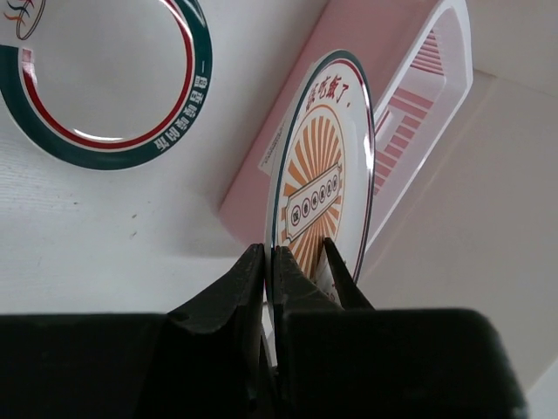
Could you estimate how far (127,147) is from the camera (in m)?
0.330

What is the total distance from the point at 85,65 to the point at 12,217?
145mm

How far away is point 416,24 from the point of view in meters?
0.344

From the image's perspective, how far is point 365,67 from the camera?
0.382 metres

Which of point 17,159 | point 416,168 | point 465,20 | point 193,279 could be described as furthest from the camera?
point 416,168

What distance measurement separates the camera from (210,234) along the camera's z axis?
518 mm

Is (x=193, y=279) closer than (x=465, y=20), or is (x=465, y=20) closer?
(x=465, y=20)

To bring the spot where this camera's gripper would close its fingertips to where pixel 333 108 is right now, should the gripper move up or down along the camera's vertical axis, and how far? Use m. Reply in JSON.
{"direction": "up", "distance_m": 0.075}

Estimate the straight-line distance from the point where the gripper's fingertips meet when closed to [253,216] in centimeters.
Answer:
30.3

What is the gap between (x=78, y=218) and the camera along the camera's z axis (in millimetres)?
338

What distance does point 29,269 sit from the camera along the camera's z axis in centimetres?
32.9

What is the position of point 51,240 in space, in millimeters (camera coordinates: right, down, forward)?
(-224, 25, 330)

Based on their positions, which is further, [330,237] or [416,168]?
[416,168]

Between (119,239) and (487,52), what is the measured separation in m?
0.754

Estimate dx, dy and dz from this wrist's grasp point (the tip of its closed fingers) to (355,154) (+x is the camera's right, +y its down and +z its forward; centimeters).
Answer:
(5.7, -5.8, 8.6)

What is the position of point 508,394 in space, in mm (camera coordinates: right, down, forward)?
(20, 16, 29)

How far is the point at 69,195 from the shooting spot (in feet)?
1.042

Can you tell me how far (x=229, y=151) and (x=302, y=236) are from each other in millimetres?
286

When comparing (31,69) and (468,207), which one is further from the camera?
(468,207)

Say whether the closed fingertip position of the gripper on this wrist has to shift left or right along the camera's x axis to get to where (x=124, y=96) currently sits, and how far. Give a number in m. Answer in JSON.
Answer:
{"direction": "left", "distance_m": 0.135}

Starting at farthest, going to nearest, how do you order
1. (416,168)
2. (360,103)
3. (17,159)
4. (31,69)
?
(416,168) > (17,159) > (31,69) > (360,103)

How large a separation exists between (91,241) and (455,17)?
18.54 inches

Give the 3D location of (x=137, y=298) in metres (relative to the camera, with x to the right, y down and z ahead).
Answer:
(-0.202, 0.118, 0.475)

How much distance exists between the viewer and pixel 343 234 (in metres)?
0.245

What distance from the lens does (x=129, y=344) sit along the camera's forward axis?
32 mm

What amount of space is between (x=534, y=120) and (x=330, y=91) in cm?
74.5

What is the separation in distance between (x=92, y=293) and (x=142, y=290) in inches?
2.90
